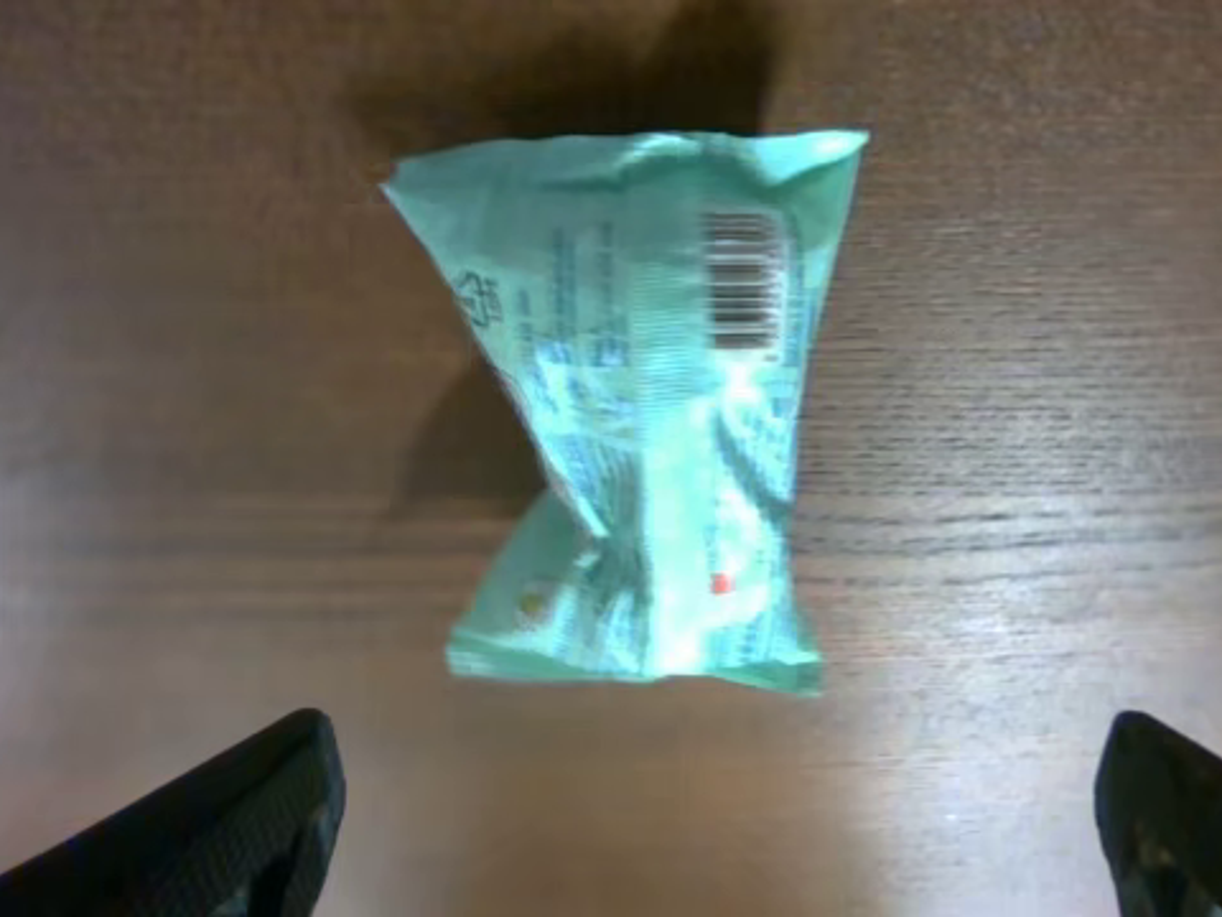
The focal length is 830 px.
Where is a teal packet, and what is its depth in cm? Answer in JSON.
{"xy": [632, 250], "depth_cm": 12.4}
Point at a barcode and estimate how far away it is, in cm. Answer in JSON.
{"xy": [742, 233], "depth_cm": 12.6}
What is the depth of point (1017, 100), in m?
0.160
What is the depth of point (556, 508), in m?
0.167
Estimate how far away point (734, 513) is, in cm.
14.0
